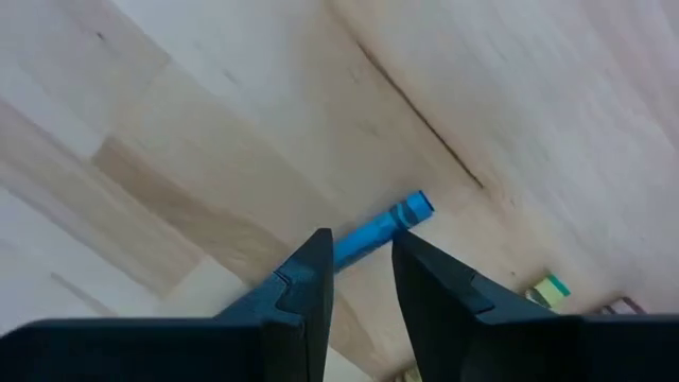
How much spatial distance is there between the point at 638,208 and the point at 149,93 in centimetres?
17.3

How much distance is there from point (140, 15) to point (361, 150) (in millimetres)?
77

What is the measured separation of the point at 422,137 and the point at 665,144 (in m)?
0.082

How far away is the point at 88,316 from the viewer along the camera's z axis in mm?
143

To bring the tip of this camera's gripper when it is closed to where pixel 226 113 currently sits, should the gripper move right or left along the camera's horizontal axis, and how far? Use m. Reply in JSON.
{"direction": "left", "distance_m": 0.046}

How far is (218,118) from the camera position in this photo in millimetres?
111

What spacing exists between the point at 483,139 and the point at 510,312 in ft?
0.226

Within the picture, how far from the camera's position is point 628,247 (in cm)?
13.0

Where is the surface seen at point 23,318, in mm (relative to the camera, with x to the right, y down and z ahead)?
(-130, 54, 143)

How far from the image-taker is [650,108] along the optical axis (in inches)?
4.33

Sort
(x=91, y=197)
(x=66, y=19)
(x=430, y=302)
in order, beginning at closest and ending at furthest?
(x=430, y=302) < (x=66, y=19) < (x=91, y=197)

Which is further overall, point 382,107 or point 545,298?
point 545,298

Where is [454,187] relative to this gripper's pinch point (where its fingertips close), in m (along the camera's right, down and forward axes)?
(0.031, -0.019, 0.012)

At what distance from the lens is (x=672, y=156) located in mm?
116

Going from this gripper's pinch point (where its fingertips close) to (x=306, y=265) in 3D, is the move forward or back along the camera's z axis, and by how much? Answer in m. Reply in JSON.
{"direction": "back", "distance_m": 0.031}

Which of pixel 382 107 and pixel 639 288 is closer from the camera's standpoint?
pixel 382 107

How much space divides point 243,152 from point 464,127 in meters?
0.073

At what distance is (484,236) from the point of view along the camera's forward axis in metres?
0.128

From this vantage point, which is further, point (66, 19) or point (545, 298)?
point (545, 298)

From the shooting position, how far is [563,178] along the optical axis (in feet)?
0.392

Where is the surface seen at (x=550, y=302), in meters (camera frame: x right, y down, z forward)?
(0.084, 0.044, 0.134)

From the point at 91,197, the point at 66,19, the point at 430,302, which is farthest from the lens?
the point at 91,197

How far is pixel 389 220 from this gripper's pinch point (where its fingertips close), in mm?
16

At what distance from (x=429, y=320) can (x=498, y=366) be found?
25 mm

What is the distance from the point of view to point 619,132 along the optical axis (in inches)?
4.45

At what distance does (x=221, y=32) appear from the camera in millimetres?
101

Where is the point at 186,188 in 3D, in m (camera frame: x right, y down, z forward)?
(-0.052, 0.000, 0.121)
